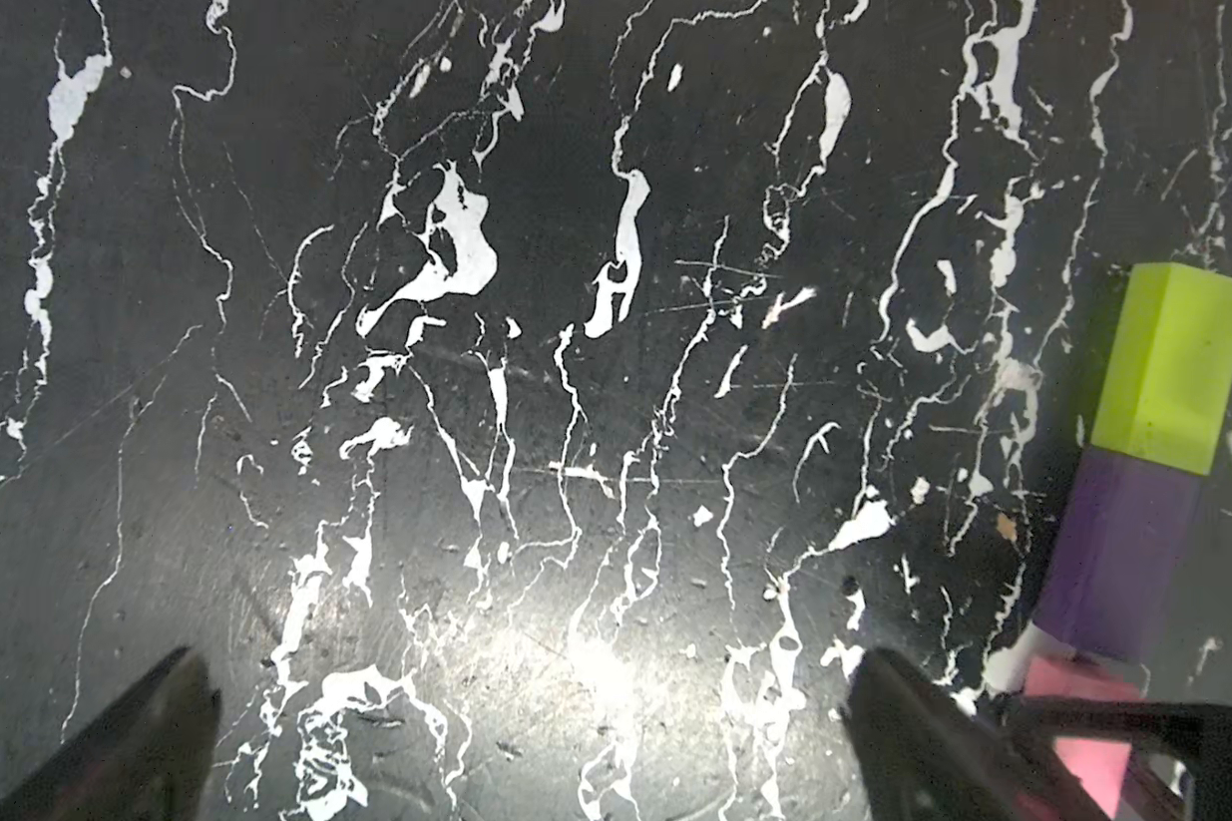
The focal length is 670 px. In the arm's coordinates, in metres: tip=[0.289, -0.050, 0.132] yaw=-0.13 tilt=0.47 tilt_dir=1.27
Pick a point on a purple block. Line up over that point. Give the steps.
Purple block: at (1133, 500)
Where the gripper would land: (512, 474)
Error right in the picture ~ 0.200 m
Error up in the picture ~ -0.008 m
Picture right, in the arm's axes = (cos(yaw), sin(yaw)) = (cos(-0.13), sin(-0.13)) = (0.992, -0.130)
Picture up, in the arm's axes = (-sin(yaw), cos(yaw)) = (0.130, 0.992)
Move = error right * picture right + error up * picture up = 0.200 * (0.992, -0.130) + (-0.008) * (0.130, 0.992) = (0.197, -0.034) m
Goal = tip + move = (0.289, -0.050) + (0.197, -0.034) = (0.486, -0.084) m
Distance to move = sqrt(0.197**2 + (-0.034)**2) = 0.200 m
Lined up already (within 0.02 m)? 0.200 >= 0.02, so no
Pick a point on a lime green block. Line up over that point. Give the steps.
Lime green block: at (1186, 308)
Where the gripper would land: (512, 474)
Error right in the picture ~ 0.216 m
Error up in the picture ~ 0.049 m
Picture right, in the arm's axes = (cos(yaw), sin(yaw)) = (cos(-0.13), sin(-0.13)) = (0.992, -0.130)
Picture up, in the arm's axes = (-sin(yaw), cos(yaw)) = (0.130, 0.992)
Move = error right * picture right + error up * picture up = 0.216 * (0.992, -0.130) + 0.049 * (0.130, 0.992) = (0.221, 0.021) m
Goal = tip + move = (0.289, -0.050) + (0.221, 0.021) = (0.510, -0.029) m
Distance to move = sqrt(0.221**2 + 0.021**2) = 0.222 m
Lined up already (within 0.02 m)? 0.222 >= 0.02, so no
